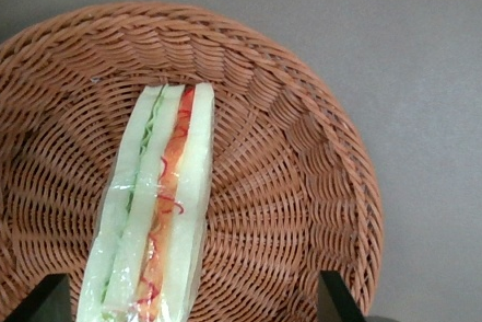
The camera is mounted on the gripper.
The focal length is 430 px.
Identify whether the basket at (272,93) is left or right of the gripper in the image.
Looks like right.
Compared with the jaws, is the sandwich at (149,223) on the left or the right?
The answer is left.
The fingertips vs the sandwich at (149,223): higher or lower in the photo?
The fingertips are lower in the photo.
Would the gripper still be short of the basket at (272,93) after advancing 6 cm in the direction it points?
yes
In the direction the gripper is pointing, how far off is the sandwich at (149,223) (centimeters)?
Approx. 5.0 cm.
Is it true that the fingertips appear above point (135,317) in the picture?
Yes.
